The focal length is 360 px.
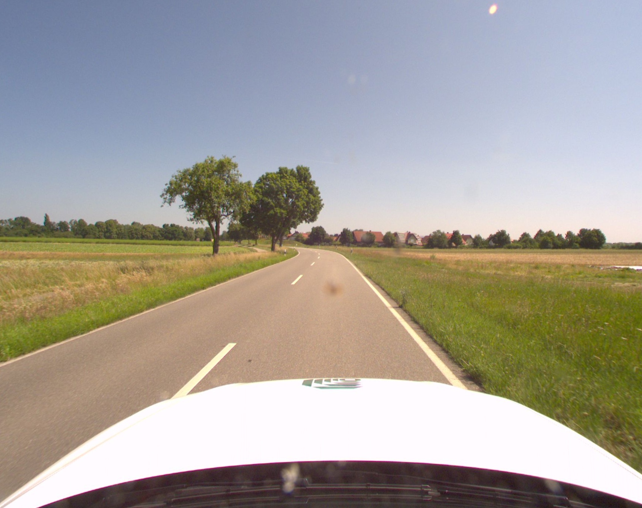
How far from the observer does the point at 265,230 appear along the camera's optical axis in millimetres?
46008

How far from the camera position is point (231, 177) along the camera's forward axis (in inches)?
1048

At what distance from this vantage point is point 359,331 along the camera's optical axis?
20.5 ft

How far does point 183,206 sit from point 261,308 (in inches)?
714

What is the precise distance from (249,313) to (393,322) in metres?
3.25

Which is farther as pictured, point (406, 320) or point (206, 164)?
point (206, 164)

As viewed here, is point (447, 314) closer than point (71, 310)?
Yes

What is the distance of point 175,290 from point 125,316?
312cm

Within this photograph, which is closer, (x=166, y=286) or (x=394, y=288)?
(x=394, y=288)

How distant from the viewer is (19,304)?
900 centimetres

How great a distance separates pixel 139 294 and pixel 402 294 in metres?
6.88

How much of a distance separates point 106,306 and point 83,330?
7.74 feet

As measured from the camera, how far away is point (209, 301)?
33.2 feet

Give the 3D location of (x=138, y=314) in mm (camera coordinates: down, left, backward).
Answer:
(1349, 4178, -8350)

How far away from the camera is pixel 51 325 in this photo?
6469 mm

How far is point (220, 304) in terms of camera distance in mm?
9432

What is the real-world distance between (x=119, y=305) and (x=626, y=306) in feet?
38.7

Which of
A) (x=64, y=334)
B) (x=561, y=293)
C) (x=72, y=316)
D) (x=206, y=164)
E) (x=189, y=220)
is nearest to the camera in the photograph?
(x=64, y=334)

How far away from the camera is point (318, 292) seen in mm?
11267

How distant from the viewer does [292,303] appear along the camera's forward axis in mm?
9322

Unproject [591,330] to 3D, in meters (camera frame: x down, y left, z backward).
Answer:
(1.05, -3.77, -5.01)

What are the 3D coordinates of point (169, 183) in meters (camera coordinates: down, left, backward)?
(-4.76, 10.31, -24.46)

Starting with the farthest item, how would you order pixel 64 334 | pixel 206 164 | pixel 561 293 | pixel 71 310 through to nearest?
pixel 206 164 → pixel 561 293 → pixel 71 310 → pixel 64 334
